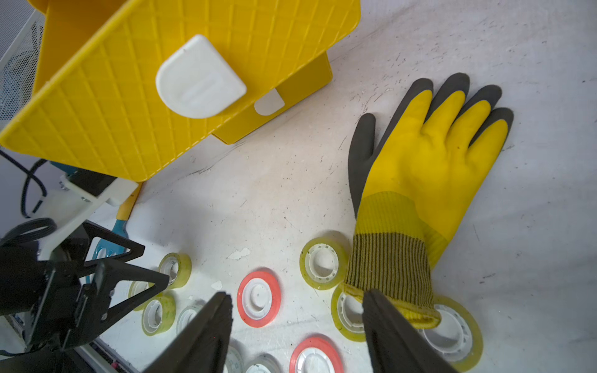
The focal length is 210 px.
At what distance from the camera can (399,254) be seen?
16.3cm

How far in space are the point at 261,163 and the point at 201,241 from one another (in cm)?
13.7

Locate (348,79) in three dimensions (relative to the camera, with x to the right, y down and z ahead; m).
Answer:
(0.075, -0.134, 0.293)

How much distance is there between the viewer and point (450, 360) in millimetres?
159

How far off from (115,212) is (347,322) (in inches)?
18.30

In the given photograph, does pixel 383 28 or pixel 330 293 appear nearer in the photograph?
pixel 330 293

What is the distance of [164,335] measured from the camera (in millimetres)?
281

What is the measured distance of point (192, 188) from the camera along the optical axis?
347 millimetres

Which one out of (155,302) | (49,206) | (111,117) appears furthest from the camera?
(155,302)

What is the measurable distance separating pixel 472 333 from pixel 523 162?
0.148 meters

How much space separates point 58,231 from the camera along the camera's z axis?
0.180 metres

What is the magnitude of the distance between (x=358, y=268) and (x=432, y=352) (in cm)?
11.2

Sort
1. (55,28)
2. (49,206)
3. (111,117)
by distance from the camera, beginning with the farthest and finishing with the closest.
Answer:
(49,206), (55,28), (111,117)

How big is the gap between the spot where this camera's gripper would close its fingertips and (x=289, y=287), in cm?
15.4

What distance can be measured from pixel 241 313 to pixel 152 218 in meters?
0.239

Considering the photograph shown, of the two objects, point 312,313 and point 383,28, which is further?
point 383,28

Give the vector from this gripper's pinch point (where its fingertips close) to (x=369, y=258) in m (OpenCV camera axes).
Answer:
(0.060, 0.007, 0.073)

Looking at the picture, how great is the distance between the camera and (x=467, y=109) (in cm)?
19.9

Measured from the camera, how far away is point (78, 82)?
0.300 feet

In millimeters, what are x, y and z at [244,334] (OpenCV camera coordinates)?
(-57, 163, 240)

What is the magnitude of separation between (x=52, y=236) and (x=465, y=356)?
13.46 inches

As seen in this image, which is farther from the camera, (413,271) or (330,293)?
(330,293)

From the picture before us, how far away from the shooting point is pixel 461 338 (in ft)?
0.534

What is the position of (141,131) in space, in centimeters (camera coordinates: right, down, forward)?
(-8.9, -2.7, 12.1)

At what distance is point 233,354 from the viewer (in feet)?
0.760

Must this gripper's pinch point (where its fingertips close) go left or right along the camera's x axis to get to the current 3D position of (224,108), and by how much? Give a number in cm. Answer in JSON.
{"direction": "left", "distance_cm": 4.1}

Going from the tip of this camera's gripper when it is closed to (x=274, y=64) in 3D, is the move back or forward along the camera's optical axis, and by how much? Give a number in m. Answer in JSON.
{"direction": "forward", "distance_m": 0.024}
